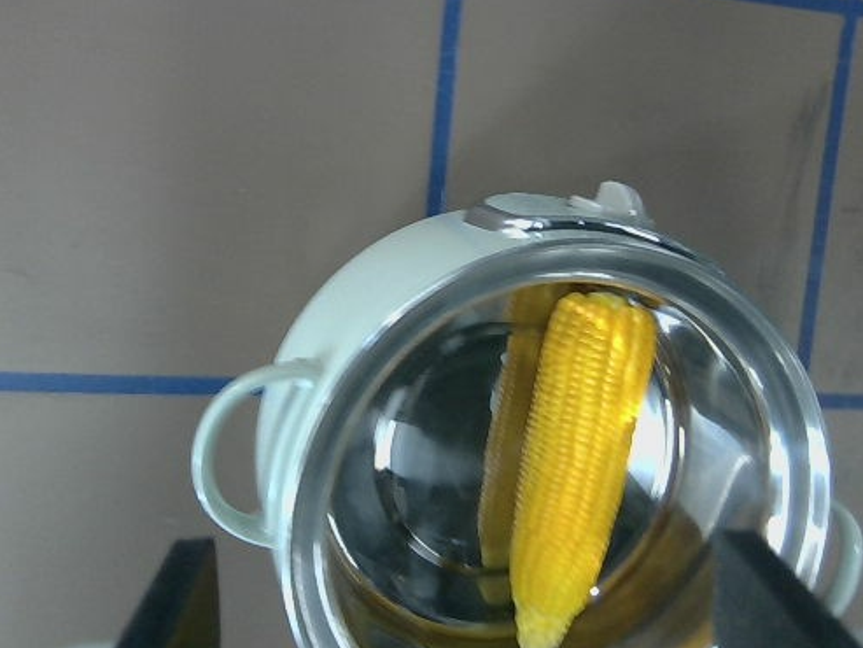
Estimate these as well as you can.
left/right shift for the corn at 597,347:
77 millimetres right
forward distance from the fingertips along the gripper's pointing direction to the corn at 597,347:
197 millimetres
